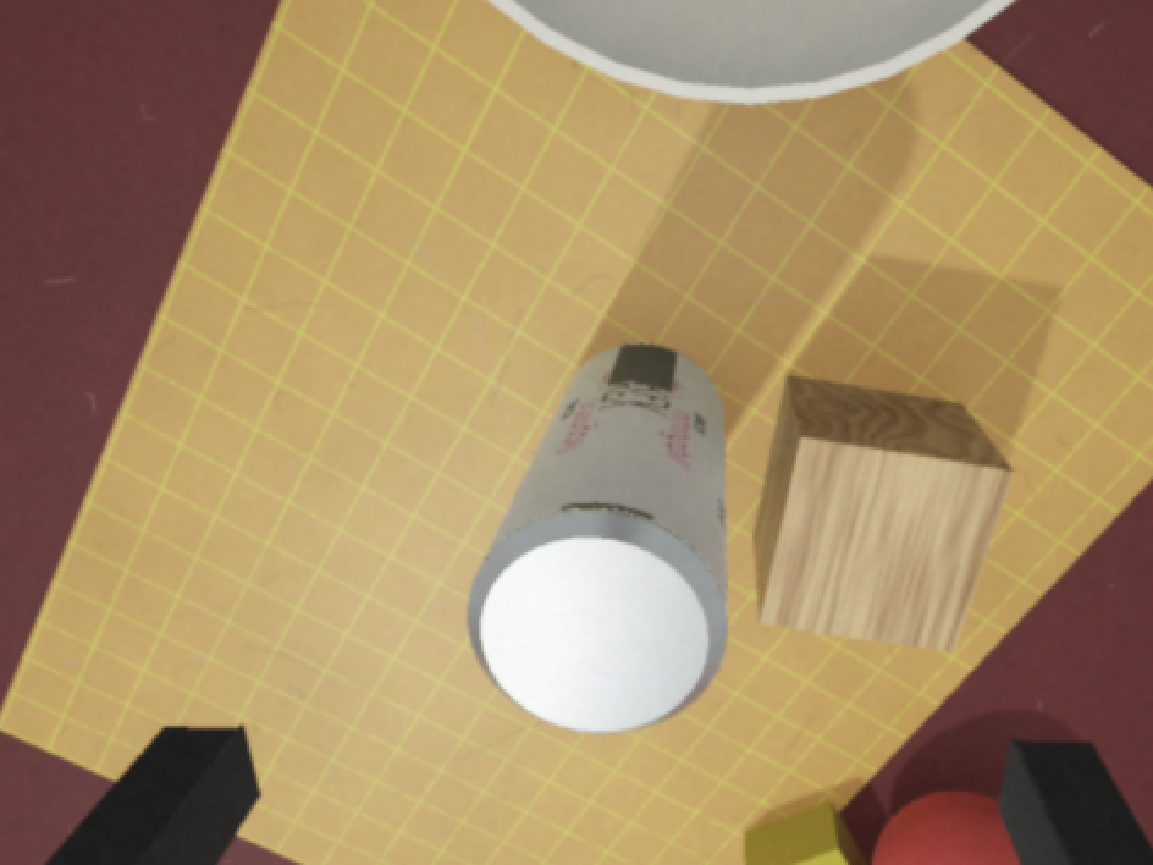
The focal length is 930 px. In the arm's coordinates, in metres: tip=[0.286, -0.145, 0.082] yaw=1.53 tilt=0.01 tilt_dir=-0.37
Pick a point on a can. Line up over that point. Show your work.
Can: pixel (611, 551)
Where the gripper would land: (656, 549)
Error right in the image ≈ -0.008 m
Error up in the image ≈ 0.001 m
Image right, in the arm's axes = (cos(yaw), sin(yaw)) = (cos(1.53), sin(1.53)) = (0.041, 0.999)
Image up, in the arm's axes = (-sin(yaw), cos(yaw)) = (-0.999, 0.041)
Move = error right · image right + error up · image up = -0.008 · (0.041, 0.999) + 0.001 · (-0.999, 0.041) = (-0.001, -0.008) m
New position = tip + move = (0.286, -0.145) + (-0.001, -0.008) = (0.285, -0.153) m
Distance to move = √((-0.001)² + (-0.008)²) = 0.008 m
Lined up before moving (within 0.02 m)? 0.008 < 0.02, so yes
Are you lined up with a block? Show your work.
Block: pixel (875, 514)
Where the gripper would land: (656, 549)
Error right in the image ≈ 0.055 m
Error up in the image ≈ -0.026 m (as if seen from straight overhead; perspective puts the point's pixel above the landing spot)
Image right, in the arm's axes = (cos(yaw), sin(yaw)) = (cos(1.53), sin(1.53)) = (0.041, 0.999)
Image up, in the arm's axes = (-sin(yaw), cos(yaw)) = (-0.999, 0.041)
Move = error right · image right + error up · image up = 0.055 · (0.041, 0.999) + (-0.026) · (-0.999, 0.041) = (0.028, 0.054) m
New position = tip + move = (0.286, -0.145) + (0.028, 0.054) = (0.314, -0.091) m
Distance to move = √(0.028² + 0.054²) = 0.061 m
Lined up (within 0.02 m)? 0.061 ≥ 0.02, so no
